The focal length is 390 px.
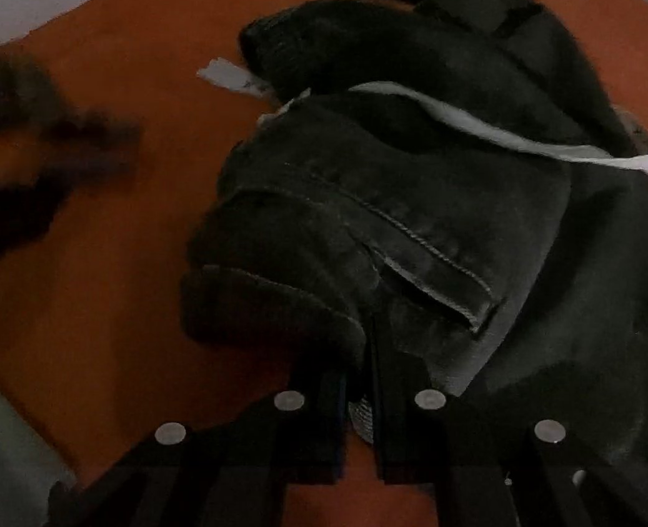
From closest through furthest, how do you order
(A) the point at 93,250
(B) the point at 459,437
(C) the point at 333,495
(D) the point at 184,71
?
(B) the point at 459,437 → (C) the point at 333,495 → (A) the point at 93,250 → (D) the point at 184,71

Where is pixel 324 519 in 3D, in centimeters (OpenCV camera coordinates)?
(-0.3, 13.5, 17.1)

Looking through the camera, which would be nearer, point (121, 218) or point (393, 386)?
point (393, 386)

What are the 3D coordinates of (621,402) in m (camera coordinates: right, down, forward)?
(0.185, 0.095, 0.181)

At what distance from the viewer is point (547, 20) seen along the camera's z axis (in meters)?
0.262

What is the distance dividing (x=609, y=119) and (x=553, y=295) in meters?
0.192

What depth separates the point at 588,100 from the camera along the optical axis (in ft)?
0.863

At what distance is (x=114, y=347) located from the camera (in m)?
0.228

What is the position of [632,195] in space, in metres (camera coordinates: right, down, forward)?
(0.258, -0.052, 0.245)

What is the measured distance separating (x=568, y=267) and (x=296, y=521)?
226mm

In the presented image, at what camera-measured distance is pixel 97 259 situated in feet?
0.860

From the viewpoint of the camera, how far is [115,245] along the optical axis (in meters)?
0.267

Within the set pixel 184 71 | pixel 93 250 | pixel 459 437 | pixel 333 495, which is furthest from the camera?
pixel 184 71

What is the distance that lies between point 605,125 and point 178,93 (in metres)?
0.422

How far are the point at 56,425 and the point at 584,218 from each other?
40.4 centimetres

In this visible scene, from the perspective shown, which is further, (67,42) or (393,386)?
(67,42)

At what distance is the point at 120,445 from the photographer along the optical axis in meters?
0.197

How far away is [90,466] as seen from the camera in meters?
0.187

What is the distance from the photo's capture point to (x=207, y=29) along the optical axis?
1.408 ft

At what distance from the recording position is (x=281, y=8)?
447mm

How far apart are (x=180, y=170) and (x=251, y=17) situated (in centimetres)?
28.7

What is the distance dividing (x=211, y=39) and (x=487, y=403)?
48.0 centimetres
